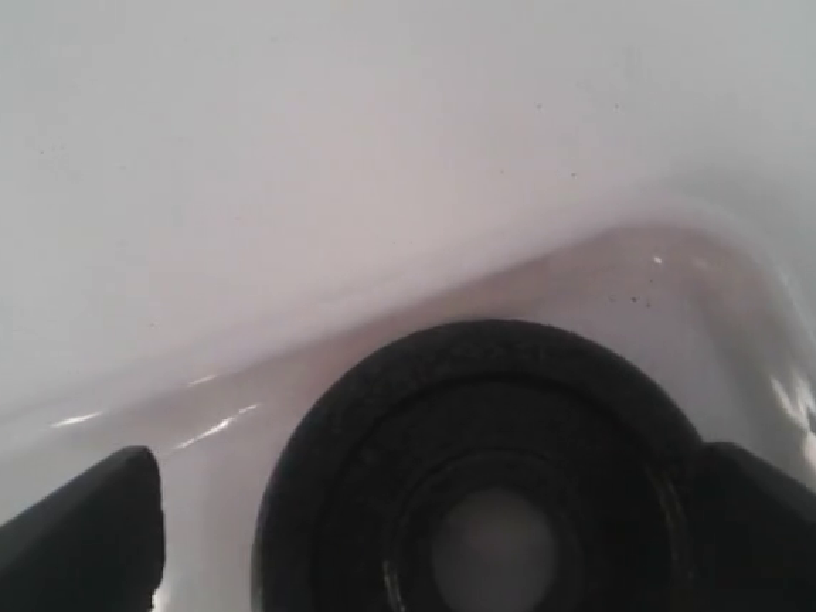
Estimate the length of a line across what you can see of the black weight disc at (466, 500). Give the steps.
Actual span ≈ 7.7 cm
Edges: (264, 500), (679, 500)
Apparent span = 679 - 264 = 415 px
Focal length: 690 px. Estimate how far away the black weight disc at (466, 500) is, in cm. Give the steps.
Depth = focal length * actual span / apparent span = 690 * 7.7 / 415 = 12.8 cm
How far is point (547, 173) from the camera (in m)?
0.170
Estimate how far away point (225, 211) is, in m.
0.168
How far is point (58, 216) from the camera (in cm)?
16.7
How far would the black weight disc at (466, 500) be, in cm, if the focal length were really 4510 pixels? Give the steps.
Depth = focal length * actual span / apparent span = 4510 * 7.7 / 415 = 83.7 cm
